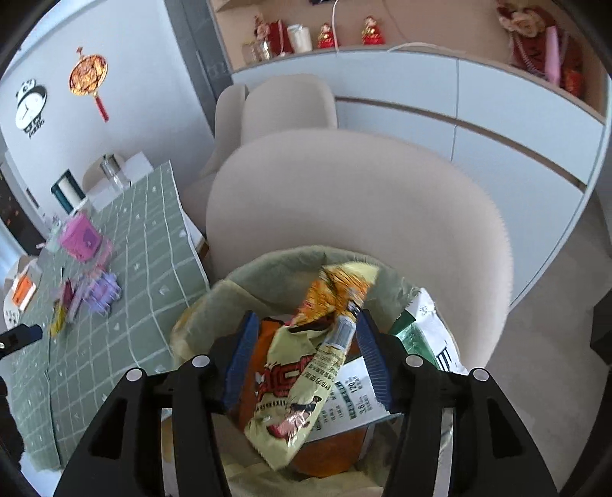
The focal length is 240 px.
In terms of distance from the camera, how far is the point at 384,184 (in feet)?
0.596

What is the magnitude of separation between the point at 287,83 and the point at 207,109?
4.910 feet

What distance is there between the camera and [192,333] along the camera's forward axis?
0.499ft

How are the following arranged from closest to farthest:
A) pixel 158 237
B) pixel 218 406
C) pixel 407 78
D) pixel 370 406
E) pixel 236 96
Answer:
pixel 218 406 → pixel 370 406 → pixel 158 237 → pixel 407 78 → pixel 236 96

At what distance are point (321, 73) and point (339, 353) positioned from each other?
3.005 ft

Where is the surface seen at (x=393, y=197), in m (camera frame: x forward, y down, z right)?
(0.180, -0.049, 0.070)

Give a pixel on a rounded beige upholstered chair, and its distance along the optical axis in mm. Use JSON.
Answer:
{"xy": [360, 199], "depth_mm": 198}

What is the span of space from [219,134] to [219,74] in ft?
1.888

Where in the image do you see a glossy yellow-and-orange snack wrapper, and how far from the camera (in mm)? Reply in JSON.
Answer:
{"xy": [306, 367], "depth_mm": 129}

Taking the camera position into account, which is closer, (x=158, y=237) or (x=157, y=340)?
(x=157, y=340)

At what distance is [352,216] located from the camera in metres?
0.208

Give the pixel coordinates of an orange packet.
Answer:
(268, 337)

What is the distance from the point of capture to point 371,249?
208 mm

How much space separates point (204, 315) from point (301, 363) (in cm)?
8.2

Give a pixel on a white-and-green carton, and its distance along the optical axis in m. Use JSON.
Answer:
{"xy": [421, 337], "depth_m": 0.137}

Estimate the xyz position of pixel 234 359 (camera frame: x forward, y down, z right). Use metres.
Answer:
(0.080, 0.038, -0.027)

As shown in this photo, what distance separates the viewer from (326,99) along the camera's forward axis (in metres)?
0.602

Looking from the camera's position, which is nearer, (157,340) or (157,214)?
(157,340)

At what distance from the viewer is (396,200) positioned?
178 millimetres

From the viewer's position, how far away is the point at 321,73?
680 millimetres

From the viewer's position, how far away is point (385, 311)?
18.6cm
